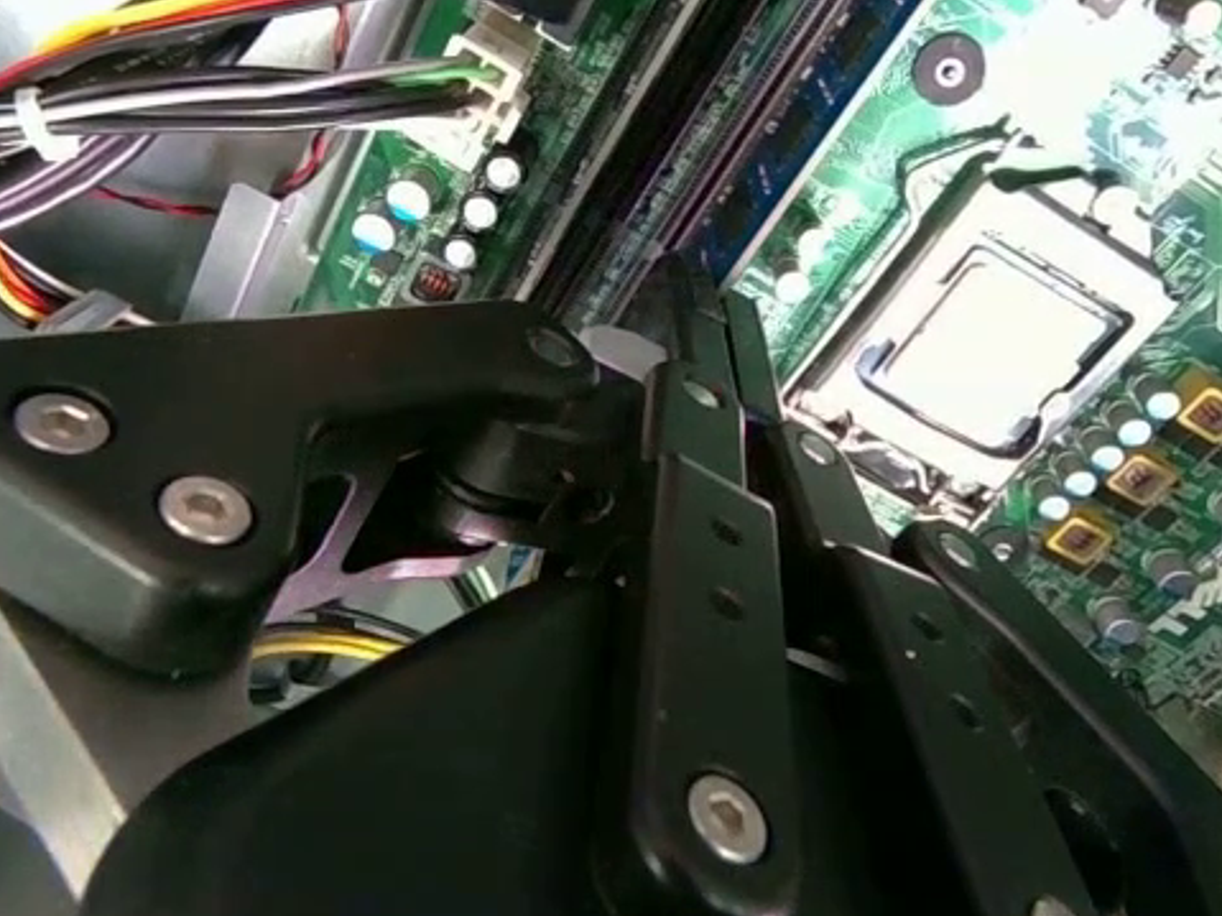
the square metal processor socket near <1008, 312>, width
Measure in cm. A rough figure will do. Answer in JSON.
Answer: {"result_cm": 6}
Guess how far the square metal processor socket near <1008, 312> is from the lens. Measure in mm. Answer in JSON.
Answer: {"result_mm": 186}
